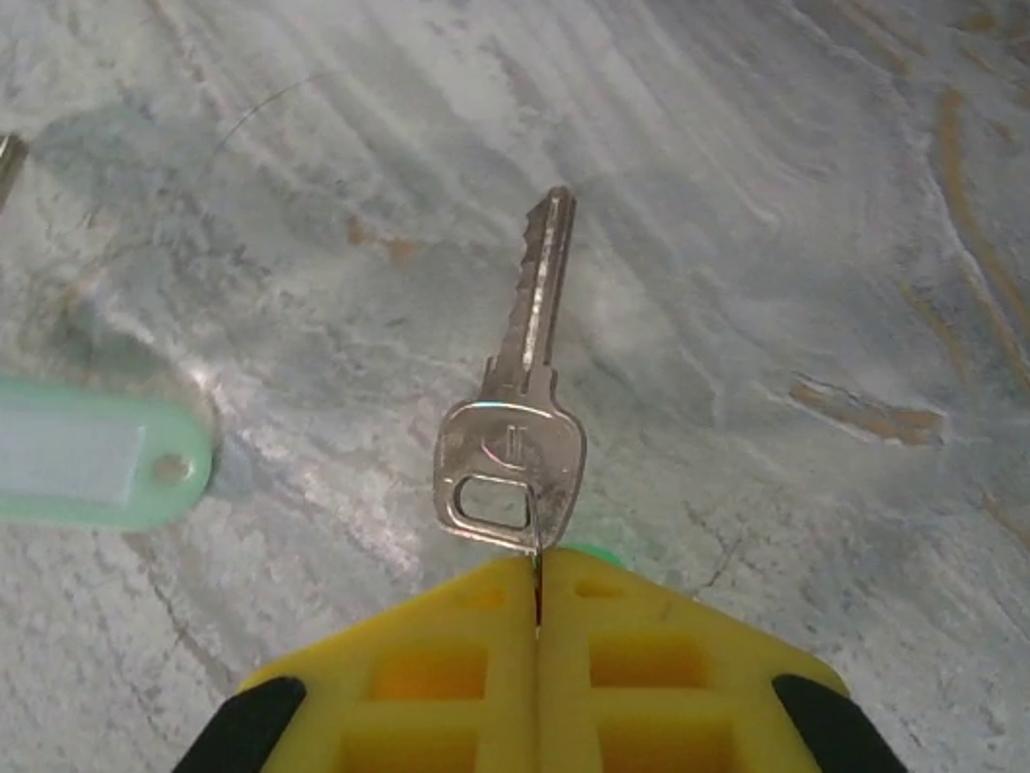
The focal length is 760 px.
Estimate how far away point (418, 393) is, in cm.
12.3
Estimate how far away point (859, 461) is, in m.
0.118
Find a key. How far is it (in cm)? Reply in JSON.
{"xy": [508, 437], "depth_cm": 11.8}
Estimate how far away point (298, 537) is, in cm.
12.7
